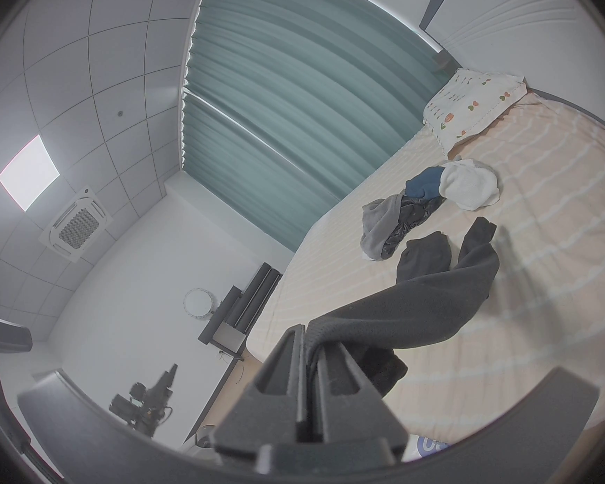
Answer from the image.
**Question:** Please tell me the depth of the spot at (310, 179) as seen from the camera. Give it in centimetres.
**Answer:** The depth is 204 centimetres.

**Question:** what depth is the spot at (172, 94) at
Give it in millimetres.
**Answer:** The depth is 1569 millimetres.

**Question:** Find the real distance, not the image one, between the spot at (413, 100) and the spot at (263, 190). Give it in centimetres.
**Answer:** That's roughly 212 centimetres.

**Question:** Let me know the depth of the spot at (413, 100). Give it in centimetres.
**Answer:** 104 centimetres or so.

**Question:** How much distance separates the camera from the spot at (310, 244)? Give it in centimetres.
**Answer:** I'd estimate 161 centimetres.

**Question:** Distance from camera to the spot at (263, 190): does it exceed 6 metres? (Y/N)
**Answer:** N

